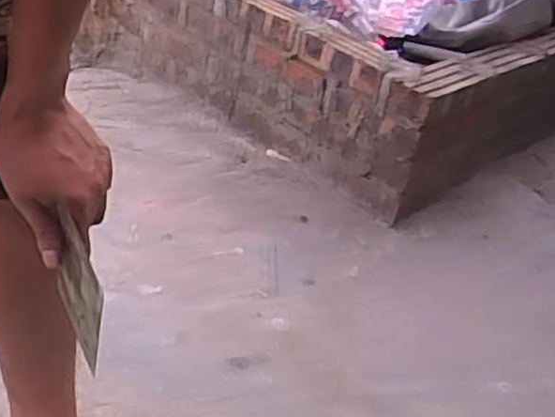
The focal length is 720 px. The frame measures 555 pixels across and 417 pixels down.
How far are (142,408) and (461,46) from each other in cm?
92.1

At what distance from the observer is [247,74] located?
1.508 m

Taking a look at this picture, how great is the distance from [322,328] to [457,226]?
1.382 ft

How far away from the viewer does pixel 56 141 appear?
1.785ft

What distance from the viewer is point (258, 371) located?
106.3 cm

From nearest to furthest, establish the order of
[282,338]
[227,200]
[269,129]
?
[282,338] → [227,200] → [269,129]

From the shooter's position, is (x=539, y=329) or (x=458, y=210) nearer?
(x=539, y=329)

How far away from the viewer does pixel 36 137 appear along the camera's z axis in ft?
1.746

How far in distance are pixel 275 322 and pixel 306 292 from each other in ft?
0.301

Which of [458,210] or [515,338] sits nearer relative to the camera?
[515,338]

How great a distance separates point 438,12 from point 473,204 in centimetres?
40.9

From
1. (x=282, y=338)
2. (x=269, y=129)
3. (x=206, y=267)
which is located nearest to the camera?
(x=282, y=338)

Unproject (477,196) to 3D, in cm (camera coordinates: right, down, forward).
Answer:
(40.6, -2.4, 149.2)

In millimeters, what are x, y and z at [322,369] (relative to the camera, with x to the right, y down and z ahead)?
(65, 235, 1069)

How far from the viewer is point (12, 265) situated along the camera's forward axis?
0.657 m

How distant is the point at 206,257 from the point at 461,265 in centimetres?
46.7

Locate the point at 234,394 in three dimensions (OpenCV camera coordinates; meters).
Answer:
(-0.060, 0.262, 1.022)

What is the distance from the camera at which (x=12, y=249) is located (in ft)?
2.135

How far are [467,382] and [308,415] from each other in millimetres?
282

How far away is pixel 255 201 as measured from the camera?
1.388 meters

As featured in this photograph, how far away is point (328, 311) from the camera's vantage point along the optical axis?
116.8 centimetres

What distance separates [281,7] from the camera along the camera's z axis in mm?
1426

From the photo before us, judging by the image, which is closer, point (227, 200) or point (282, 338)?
point (282, 338)
